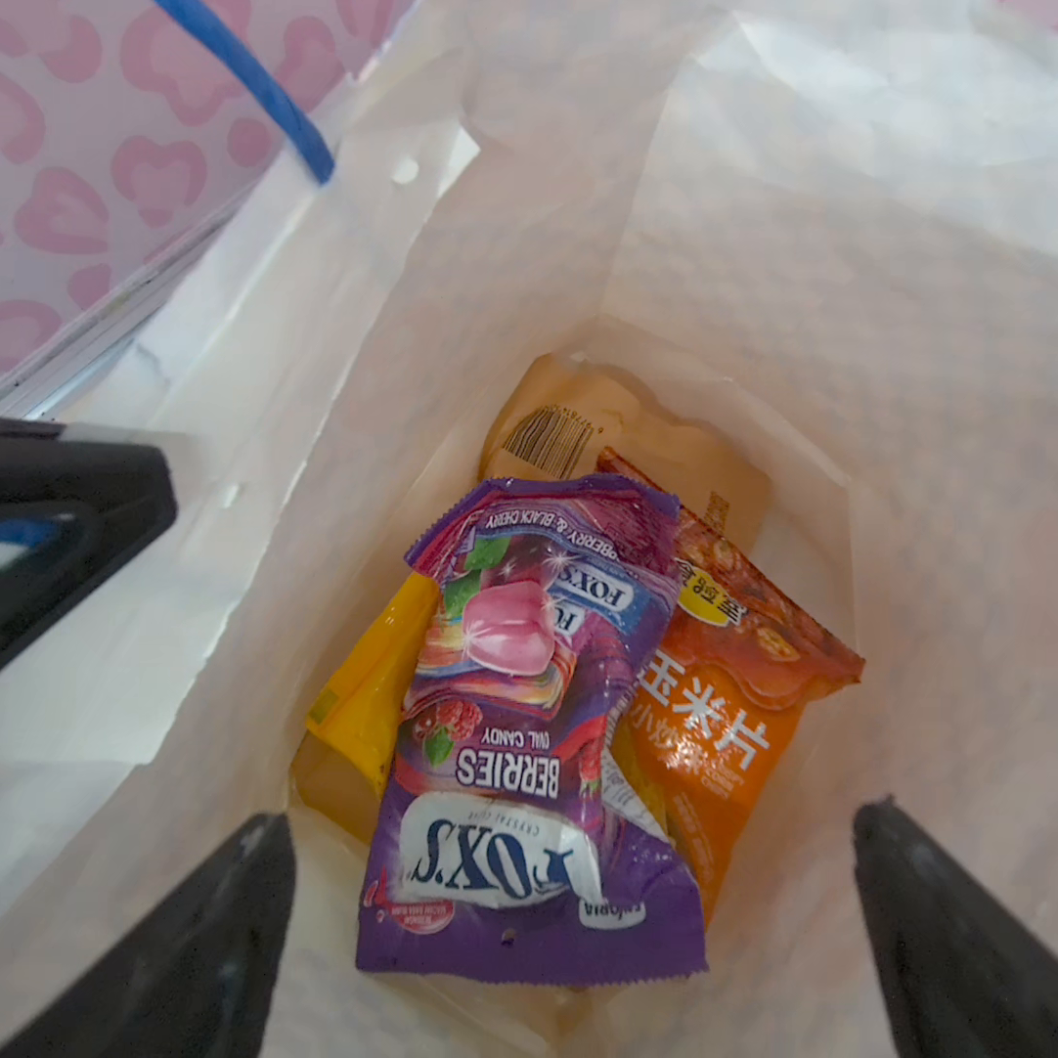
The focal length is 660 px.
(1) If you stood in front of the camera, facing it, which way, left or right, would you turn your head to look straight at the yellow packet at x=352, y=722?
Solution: right
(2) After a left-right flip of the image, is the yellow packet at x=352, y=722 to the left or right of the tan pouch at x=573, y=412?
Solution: right
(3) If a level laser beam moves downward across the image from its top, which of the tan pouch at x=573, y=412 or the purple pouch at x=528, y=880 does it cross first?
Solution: the tan pouch
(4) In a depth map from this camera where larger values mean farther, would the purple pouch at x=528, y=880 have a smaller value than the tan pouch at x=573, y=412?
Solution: yes
